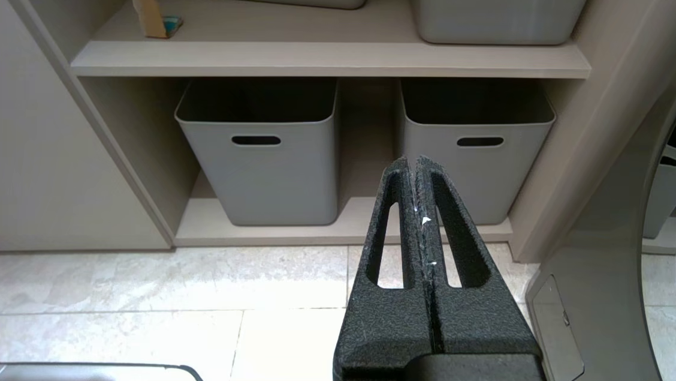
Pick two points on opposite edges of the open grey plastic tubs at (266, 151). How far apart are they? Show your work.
Real size ≈ 23.8 cm
Opposite edges: (193, 151), (336, 151)
Size in pixels = 336 - 193 = 143 px
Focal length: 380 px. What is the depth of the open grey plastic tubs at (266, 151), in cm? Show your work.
Depth = focal length × real size / size in pixels = 380 × 23.8 / 143 = 63.2 cm
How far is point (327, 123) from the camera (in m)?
0.613
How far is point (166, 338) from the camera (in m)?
0.697
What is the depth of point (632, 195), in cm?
46.4
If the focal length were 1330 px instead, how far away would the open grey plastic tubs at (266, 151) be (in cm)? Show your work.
Depth = focal length × real size / size in pixels = 1330 × 23.8 / 143 = 221.4 cm
